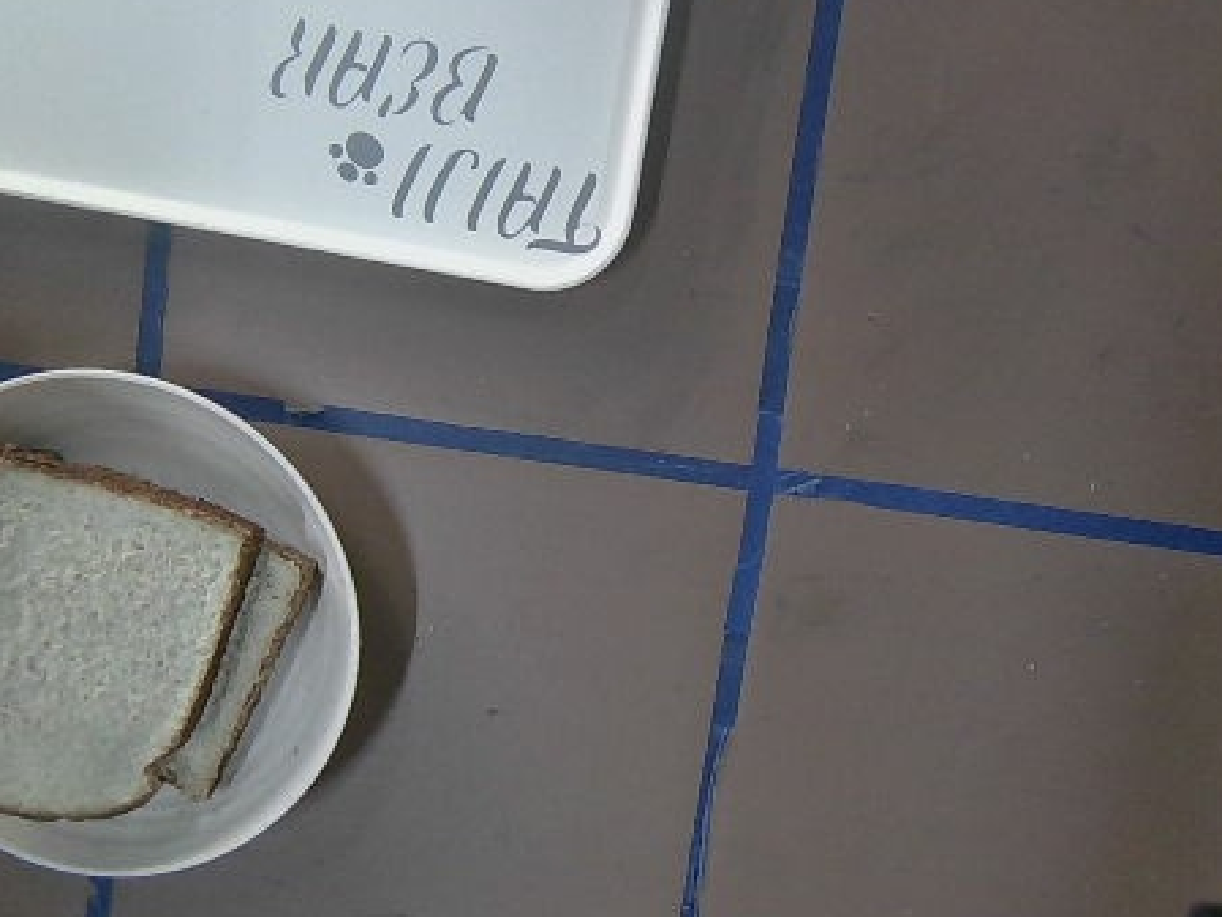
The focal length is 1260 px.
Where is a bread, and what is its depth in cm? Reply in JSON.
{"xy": [85, 586], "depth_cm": 46.9}
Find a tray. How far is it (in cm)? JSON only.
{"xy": [363, 47], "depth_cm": 47.8}
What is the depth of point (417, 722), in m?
0.510
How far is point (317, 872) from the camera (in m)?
0.519
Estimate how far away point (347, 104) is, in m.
0.481
